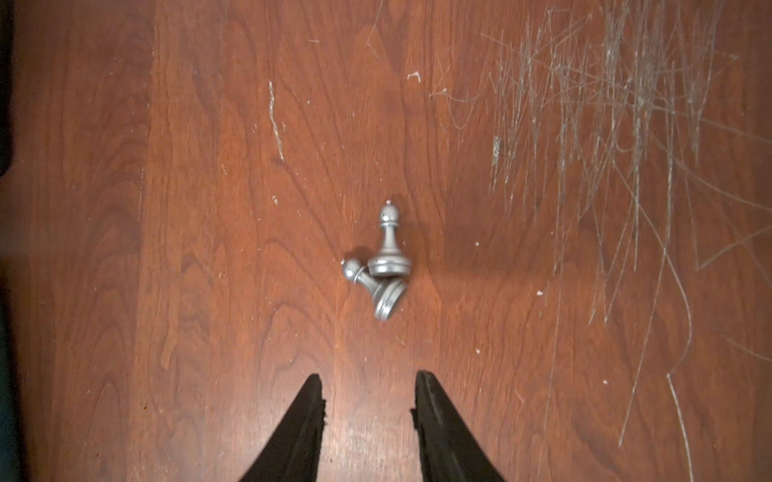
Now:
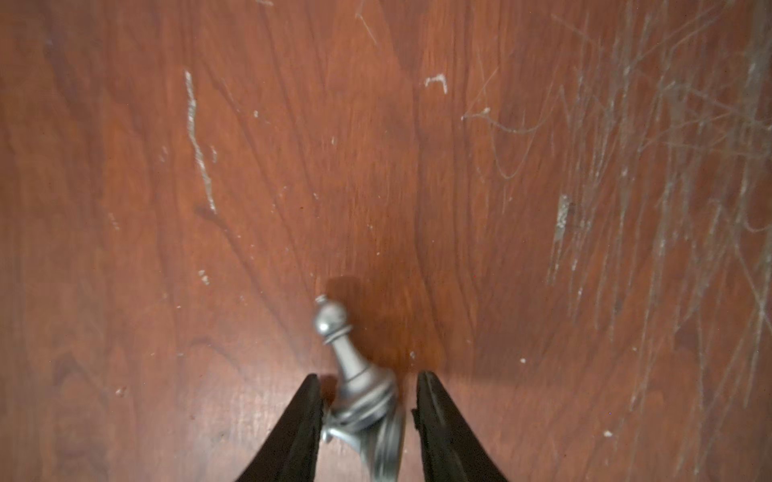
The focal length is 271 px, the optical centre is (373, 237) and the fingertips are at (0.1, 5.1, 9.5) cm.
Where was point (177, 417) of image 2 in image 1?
[255, 292]
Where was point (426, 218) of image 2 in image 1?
[410, 156]
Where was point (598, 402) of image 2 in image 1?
[530, 270]
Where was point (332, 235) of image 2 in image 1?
[353, 169]
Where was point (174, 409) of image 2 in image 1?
[253, 286]
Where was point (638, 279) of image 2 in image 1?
[550, 186]
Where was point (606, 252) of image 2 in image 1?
[527, 170]
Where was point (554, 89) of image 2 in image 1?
[485, 74]
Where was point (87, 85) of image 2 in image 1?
[214, 93]
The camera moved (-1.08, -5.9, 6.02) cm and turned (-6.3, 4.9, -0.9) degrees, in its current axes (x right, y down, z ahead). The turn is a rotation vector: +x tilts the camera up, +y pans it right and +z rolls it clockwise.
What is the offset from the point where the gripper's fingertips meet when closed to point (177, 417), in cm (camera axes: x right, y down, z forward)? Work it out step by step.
Same point in image 1: (255, 292)
Lens distortion: small
With the camera's turn undone = (255, 292) rotated by (6.3, -4.9, 0.9) degrees = (228, 261)
Disparity in y = 261 - 417 = -156 px
Pixels from centre = 261 - 237 = 24 px
Depth = (focal length · move down - pixels from centre · move ahead) / disparity = (271 · (-5.9) - 24 · 6.02) / (-156) = (-1598.9 - 144.48) / (-156) = -1743.38 / (-156) = 11.2 cm
Right of the camera ≈ -8.1 cm
Down from the camera ≈ 7.0 cm
From the fingertips = (right, down, depth) - fingertips = (-8.1, 7.0, 11.2) - (0.1, 5.1, 9.5) = (-8.2, 1.9, 1.7) cm
If I closed now, would that point be between the fingertips? no
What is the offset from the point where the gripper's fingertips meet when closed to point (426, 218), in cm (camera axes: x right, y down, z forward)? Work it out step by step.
Same point in image 1: (410, 156)
Lens distortion: small
With the camera's turn undone = (410, 156) rotated by (6.3, -4.9, 0.9) degrees = (389, 124)
Disparity in y = 124 - 218 = -94 px
Pixels from centre = 124 - 237 = -113 px
Depth = (focal length · move down - pixels from centre · move ahead) / disparity = (271 · (-5.9) - (-113) · 6.02) / (-94) = (-1598.9 - (-680.26)) / (-94) = -918.64 / (-94) = 9.8 cm
Right of the camera = (x - centre x) · depth / focal length = (426 - 373) · 9.8 / 271 = 1.9 cm
Down from the camera = (y - centre y) · depth / focal length = (218 - 237) · 9.8 / 271 = -0.7 cm
From the fingertips = (right, down, depth) - fingertips = (1.9, -0.7, 9.8) - (0.1, 5.1, 9.5) = (1.8, -5.8, 0.3) cm
If I closed now, would that point be between the fingertips? no
